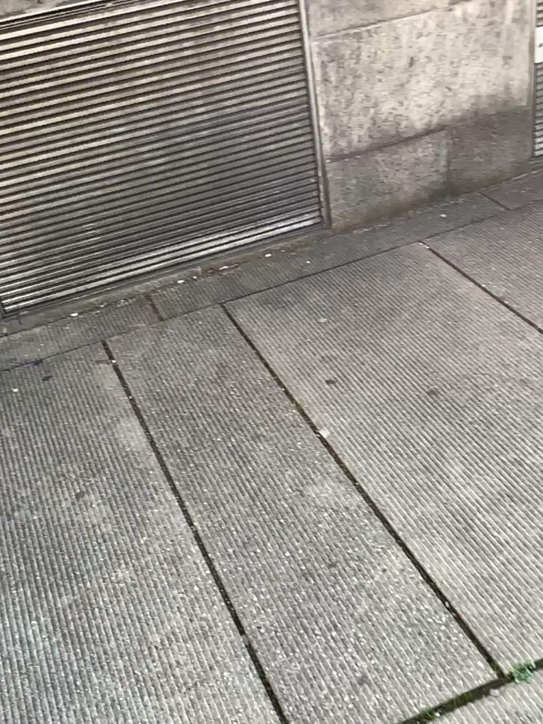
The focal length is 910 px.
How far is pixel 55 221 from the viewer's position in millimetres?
2944

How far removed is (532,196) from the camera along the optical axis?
10.9 ft

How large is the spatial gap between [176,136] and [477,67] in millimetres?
1078

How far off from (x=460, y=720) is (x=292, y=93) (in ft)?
6.84

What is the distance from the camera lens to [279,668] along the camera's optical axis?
1.74 metres

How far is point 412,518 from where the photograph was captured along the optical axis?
6.65 feet

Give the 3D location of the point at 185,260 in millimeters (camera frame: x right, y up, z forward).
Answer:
(-293, 344, 3134)

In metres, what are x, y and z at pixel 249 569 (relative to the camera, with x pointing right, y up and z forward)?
(-0.05, -0.46, 1.98)

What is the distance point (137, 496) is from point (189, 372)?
0.56 metres

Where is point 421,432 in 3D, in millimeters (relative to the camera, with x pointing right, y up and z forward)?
(379, -178, 2277)

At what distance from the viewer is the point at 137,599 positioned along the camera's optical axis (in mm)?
1952

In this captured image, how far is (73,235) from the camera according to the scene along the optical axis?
298cm

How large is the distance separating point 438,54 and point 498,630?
2.08 m

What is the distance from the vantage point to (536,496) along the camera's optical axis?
6.62ft

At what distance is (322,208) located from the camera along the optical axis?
3.22 meters

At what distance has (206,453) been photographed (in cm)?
235

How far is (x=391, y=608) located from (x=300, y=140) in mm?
1783

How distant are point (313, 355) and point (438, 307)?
0.43 m
